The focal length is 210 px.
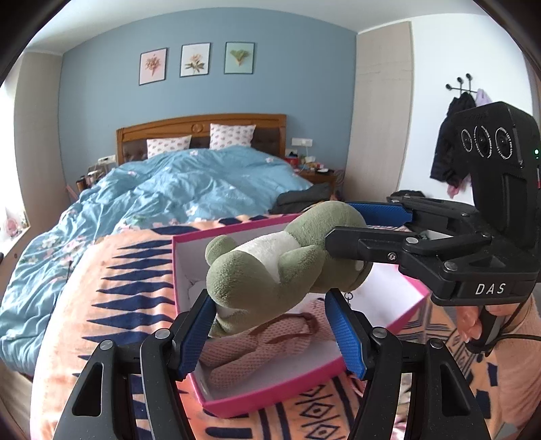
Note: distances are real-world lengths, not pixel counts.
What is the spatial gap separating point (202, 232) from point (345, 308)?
256mm

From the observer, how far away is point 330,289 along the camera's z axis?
4.39 inches

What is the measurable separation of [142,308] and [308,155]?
2.306 metres

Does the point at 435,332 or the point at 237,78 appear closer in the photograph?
the point at 435,332

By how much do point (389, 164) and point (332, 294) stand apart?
2.095 metres

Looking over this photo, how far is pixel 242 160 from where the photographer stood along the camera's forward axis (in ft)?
4.972

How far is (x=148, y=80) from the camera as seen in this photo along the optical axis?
4.440 ft

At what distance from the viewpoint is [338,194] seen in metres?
2.558

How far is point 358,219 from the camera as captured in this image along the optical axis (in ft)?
0.421

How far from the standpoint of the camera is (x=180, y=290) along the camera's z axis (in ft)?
0.787

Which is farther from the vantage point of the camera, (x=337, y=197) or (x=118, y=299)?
(x=337, y=197)

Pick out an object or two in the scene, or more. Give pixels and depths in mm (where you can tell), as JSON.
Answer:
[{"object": "green plush frog", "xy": [270, 261], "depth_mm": 108}, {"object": "open pink box", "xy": [270, 399]}, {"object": "orange patterned blanket", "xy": [101, 287], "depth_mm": 309}, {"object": "rumpled blue floral duvet", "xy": [162, 189], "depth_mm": 950}]

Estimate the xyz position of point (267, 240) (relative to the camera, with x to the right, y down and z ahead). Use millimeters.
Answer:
(-2, 1, 118)

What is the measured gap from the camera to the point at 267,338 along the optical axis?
0.227 m

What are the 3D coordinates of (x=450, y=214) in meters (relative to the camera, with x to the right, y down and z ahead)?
(0.138, -0.019, 0.117)

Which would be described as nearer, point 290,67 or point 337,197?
point 290,67

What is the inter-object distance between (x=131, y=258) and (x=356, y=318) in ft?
1.557

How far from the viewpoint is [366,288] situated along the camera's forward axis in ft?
1.094
